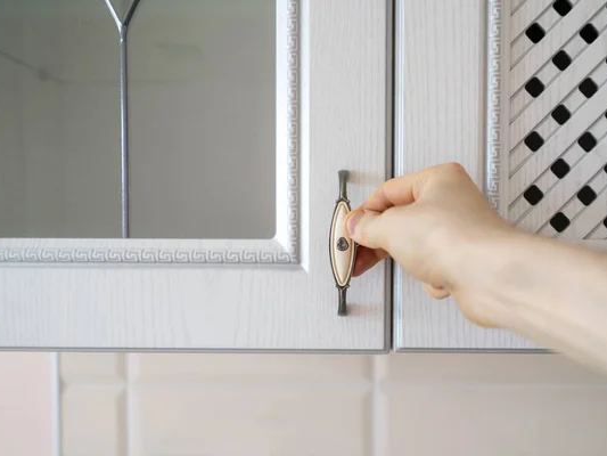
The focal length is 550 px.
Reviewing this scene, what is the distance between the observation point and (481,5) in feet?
1.47

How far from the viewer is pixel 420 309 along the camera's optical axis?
0.46 metres

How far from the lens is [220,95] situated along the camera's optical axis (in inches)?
19.2

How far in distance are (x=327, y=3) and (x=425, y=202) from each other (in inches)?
7.0

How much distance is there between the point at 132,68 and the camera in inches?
19.1

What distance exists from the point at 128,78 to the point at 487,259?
0.34m

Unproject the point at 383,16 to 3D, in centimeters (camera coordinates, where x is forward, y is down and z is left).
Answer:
(44, -17, -6)

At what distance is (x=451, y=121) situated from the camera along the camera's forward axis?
45 centimetres

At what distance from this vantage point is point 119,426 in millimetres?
755

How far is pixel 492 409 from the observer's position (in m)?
0.74

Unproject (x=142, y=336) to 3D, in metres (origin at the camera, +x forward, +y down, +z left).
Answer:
(0.46, 0.09, 0.13)

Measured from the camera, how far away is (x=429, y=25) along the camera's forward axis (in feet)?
1.46

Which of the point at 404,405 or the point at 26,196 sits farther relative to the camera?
the point at 404,405

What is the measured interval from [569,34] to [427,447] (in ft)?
1.79

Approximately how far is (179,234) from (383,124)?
0.20m

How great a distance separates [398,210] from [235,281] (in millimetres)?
145

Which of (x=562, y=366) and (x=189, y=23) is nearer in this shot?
(x=189, y=23)

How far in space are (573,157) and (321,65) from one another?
0.22m

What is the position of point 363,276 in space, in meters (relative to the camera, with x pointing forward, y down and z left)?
(0.46, 0.04, -0.05)

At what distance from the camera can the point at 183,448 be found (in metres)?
0.75
